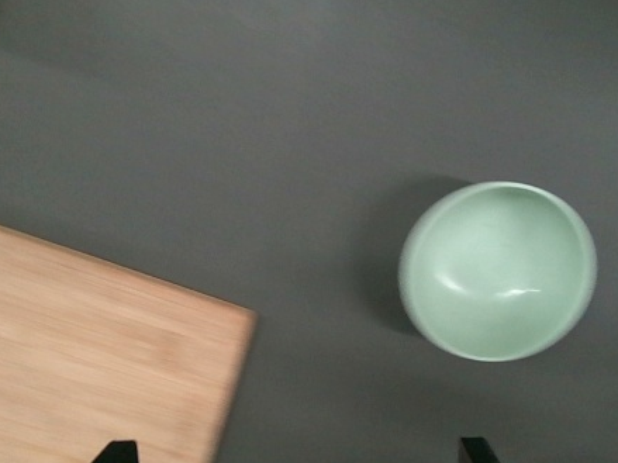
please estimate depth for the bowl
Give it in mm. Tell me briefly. Depth: 442 millimeters.
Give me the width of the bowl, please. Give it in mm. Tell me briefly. Close to 141 millimeters.
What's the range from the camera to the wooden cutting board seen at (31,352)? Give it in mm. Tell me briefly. It's roughly 466 millimeters from the lens.
